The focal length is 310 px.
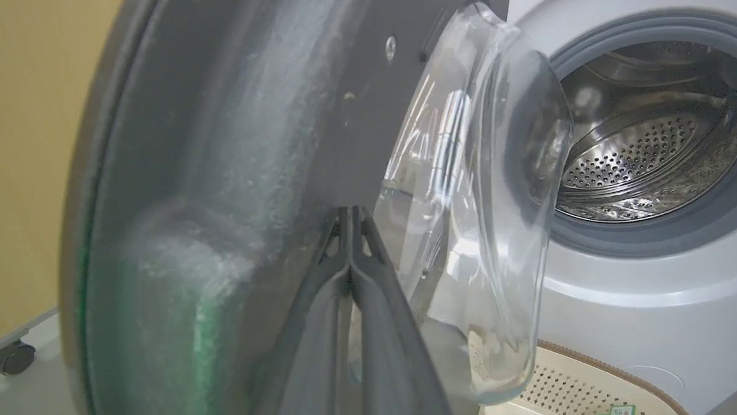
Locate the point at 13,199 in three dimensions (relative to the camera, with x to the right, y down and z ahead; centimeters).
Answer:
(-63.7, -1.3, 50.3)

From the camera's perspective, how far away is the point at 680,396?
52.8cm

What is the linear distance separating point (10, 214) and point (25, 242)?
0.062 m

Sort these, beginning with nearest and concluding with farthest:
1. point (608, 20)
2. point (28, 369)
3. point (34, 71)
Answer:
1. point (608, 20)
2. point (34, 71)
3. point (28, 369)

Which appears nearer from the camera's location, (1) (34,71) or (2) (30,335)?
(1) (34,71)

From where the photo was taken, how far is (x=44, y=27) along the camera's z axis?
0.454 m

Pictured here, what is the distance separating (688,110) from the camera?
55.0 cm

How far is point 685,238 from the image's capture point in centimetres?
43.2

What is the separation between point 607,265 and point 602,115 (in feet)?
1.095

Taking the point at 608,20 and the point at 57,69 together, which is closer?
the point at 608,20

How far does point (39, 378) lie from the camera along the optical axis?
1.842 ft

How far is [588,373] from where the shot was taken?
522 millimetres

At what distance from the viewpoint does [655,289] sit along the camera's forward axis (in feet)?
1.566

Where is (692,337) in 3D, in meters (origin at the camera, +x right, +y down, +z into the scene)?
(0.500, 0.201, 0.474)

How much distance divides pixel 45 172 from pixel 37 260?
0.583ft

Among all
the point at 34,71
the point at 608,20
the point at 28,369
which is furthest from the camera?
the point at 28,369

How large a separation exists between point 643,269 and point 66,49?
100.1 centimetres

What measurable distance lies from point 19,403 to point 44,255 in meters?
0.276

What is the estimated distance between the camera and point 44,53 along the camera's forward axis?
1.533ft

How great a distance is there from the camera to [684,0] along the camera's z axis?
1.041 feet

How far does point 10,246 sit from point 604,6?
99.9cm

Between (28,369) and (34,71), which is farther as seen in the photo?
(28,369)

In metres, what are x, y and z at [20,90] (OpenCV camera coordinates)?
(-0.587, -0.197, 0.464)
